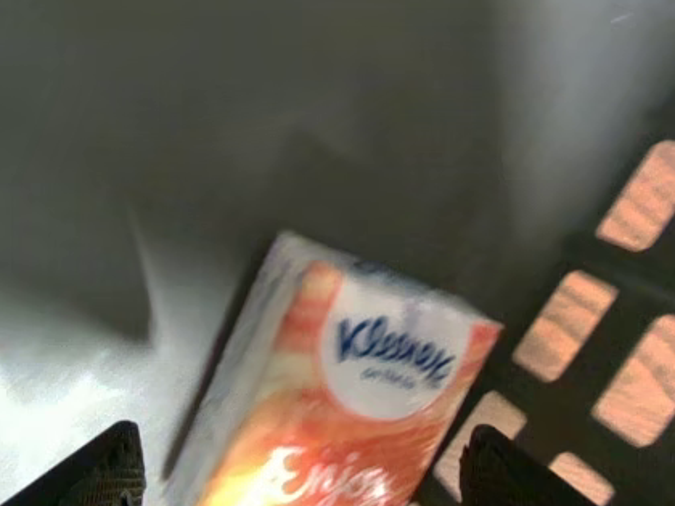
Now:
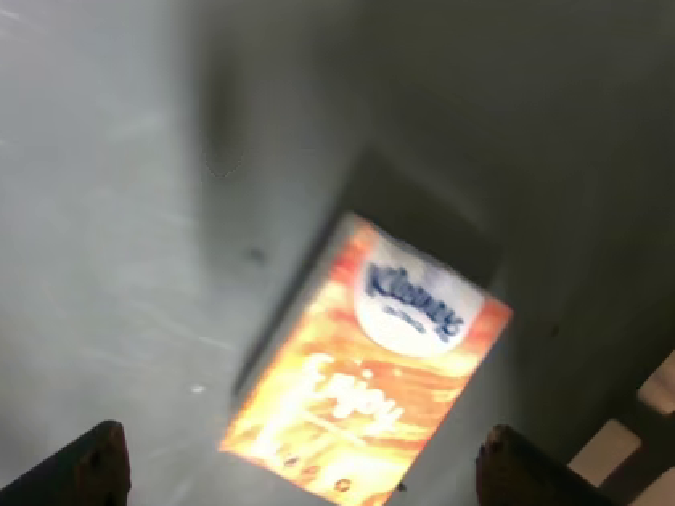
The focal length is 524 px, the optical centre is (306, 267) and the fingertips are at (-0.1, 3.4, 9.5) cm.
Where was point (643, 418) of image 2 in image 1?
[524, 387]
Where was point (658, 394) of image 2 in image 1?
[535, 358]
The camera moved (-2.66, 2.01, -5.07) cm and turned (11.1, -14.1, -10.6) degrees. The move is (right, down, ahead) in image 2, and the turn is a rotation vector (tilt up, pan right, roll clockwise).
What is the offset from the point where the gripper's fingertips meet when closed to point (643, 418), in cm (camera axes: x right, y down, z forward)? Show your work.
In image 1: (524, 387)
Lens distortion: small
Corrected for the turn = (524, 387) rotated by (-11.1, 14.1, 10.6) degrees = (678, 591)
Disparity in y = 591 - 418 = 173 px
Pixels from centre = 591 - 267 = 324 px
Depth = (focal length · move down - pixels from centre · move ahead) / disparity = (524 · 2.01 - 324 · (-5.07)) / 173 = (1053.24 - (-1642.68)) / 173 = 2695.92 / 173 = 15.6 cm
Right of the camera = (x - centre x) · depth / focal length = (643 - 306) · 15.6 / 524 = 10.0 cm
Down from the camera = (y - centre y) · depth / focal length = (418 - 267) · 15.6 / 524 = 4.5 cm
From the fingertips = (right, down, depth) - fingertips = (10.0, 4.5, 15.6) - (-0.1, 3.4, 9.5) = (10.1, 1.1, 6.1) cm
If I closed now, would that point be between the fingertips? no
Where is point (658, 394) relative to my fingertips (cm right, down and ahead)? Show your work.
In image 1: (535, 358)
Lens distortion: small
Corrected for the turn = (535, 358) rotated by (-11.1, 14.1, 10.6) degrees = (697, 557)
Disparity in y = 557 - 394 = 163 px
Pixels from centre = 557 - 267 = 290 px
Depth = (focal length · move down - pixels from centre · move ahead) / disparity = (524 · 2.01 - 290 · (-5.07)) / 163 = (1053.24 - (-1470.3)) / 163 = 2523.54 / 163 = 15.5 cm
Right of the camera ≈ 10.6 cm
Down from the camera ≈ 3.8 cm
From the fingertips = (right, down, depth) - fingertips = (10.6, 3.8, 15.5) - (-0.1, 3.4, 9.5) = (10.7, 0.4, 6.0) cm
If I closed now, would that point be between the fingertips? no
